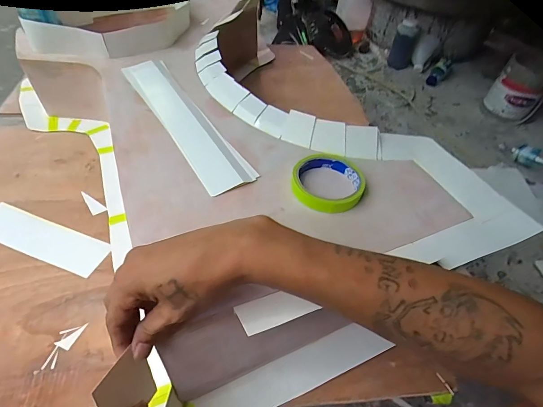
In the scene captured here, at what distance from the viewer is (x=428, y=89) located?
4.518 feet

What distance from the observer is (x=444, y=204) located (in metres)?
0.40

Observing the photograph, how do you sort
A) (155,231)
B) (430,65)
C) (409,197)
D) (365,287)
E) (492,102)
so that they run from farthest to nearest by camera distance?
1. (430,65)
2. (492,102)
3. (409,197)
4. (155,231)
5. (365,287)

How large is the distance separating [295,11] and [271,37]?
0.18m

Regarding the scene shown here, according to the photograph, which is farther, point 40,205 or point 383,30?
point 383,30

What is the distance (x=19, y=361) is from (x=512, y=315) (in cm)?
50.7

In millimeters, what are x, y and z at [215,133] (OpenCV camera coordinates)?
(-82, -103, 474)

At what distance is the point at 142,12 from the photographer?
0.76 meters

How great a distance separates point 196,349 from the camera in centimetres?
32.0

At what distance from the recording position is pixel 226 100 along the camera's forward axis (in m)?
0.53

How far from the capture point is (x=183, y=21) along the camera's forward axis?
713mm

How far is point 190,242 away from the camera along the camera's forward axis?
9.08 inches

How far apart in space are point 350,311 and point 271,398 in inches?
8.50

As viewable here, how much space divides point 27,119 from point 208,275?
26.97 inches

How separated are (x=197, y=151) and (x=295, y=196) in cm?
15.3

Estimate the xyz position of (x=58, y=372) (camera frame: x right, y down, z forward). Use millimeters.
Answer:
(-253, 201, 383)

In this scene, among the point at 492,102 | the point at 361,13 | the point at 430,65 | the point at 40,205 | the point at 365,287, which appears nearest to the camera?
the point at 365,287

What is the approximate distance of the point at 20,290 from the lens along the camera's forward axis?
44.4 cm

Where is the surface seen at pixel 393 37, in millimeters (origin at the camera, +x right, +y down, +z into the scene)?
(563, -764, 1486)

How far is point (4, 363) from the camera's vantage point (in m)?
0.38

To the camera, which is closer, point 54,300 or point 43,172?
point 54,300

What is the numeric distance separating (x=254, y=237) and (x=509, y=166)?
3.761 ft

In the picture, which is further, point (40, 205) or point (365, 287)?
point (40, 205)
